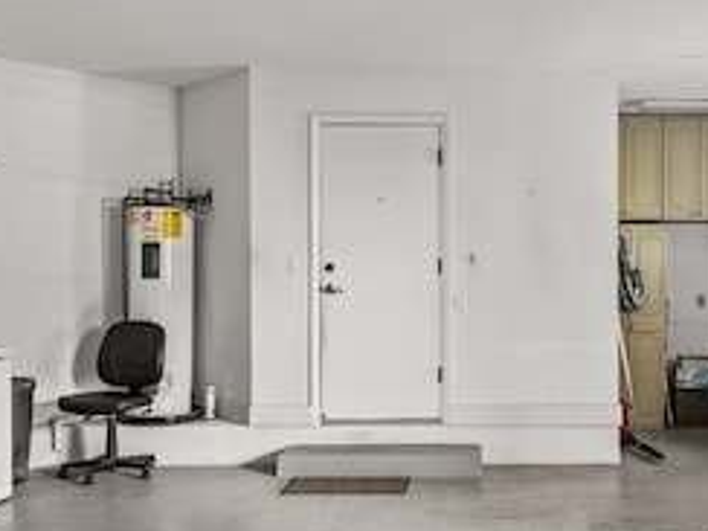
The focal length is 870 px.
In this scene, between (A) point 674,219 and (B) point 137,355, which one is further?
(A) point 674,219

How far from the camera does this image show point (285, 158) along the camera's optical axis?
6327 millimetres

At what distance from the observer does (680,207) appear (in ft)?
24.0

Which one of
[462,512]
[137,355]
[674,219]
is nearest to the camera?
[462,512]

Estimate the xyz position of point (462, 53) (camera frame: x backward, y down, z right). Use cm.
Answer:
(-577, -139, 74)

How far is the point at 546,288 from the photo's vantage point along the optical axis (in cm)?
612

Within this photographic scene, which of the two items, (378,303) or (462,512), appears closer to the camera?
(462,512)

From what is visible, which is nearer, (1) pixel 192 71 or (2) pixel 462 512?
(2) pixel 462 512

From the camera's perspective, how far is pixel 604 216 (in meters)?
6.09

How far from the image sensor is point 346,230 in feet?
20.7

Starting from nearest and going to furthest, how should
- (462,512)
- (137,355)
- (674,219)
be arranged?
1. (462,512)
2. (137,355)
3. (674,219)

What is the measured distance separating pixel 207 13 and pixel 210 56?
97cm

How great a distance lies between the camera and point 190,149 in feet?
22.8

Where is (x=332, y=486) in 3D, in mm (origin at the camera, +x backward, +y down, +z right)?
(-5517, 1393, -113)

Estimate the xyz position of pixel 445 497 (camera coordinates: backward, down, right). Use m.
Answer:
(-5.12, 1.39, 0.56)

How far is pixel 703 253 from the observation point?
790 cm

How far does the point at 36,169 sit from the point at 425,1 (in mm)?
3205

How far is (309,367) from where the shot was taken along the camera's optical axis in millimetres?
6223

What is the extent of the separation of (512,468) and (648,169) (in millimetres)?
3068

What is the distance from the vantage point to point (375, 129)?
248 inches

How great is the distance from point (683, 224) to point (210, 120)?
164 inches

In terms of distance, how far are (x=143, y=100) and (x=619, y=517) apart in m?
4.64

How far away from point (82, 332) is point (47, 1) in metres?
2.56
